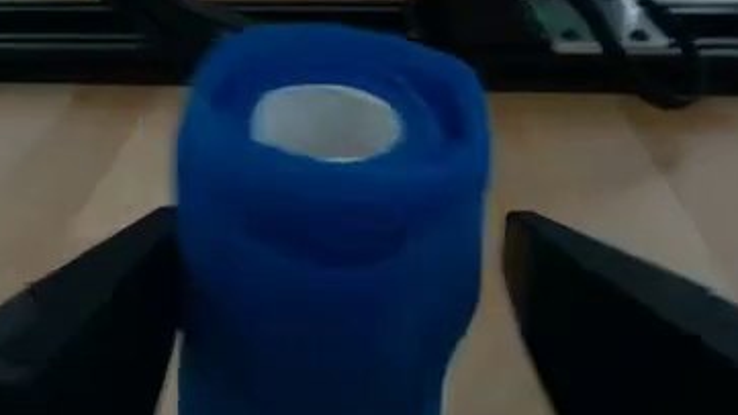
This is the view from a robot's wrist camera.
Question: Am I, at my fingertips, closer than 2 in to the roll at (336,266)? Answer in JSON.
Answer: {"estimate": true}

